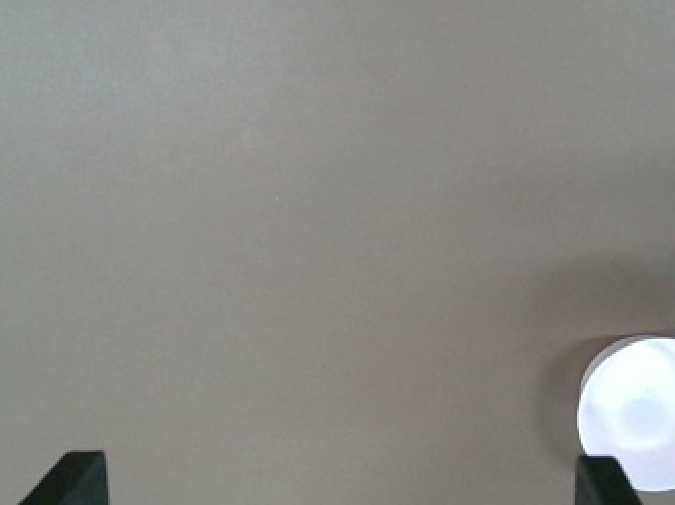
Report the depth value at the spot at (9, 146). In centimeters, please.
Around 62.0 centimeters.
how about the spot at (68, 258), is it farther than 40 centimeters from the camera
yes
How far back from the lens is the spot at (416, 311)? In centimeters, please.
Maybe 62.0 centimeters.
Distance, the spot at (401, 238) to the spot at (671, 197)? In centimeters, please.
Approximately 20.8 centimeters.
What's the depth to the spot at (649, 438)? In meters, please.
0.620 meters from the camera.
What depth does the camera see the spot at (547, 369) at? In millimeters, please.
Depth: 621 millimeters.
